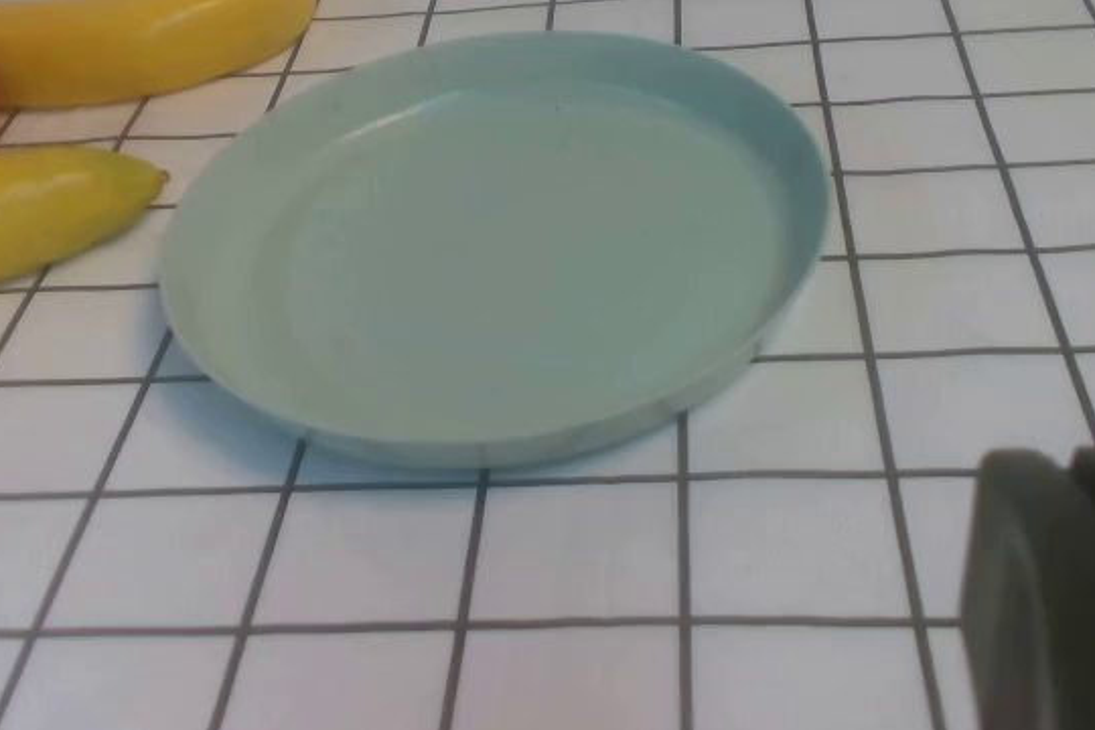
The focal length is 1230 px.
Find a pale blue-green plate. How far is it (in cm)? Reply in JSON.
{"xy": [493, 238], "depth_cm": 37.5}
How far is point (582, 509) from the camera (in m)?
0.294
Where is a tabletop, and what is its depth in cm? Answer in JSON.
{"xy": [970, 47], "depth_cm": 43.9}
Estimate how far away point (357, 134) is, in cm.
42.2
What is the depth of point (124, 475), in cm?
31.7
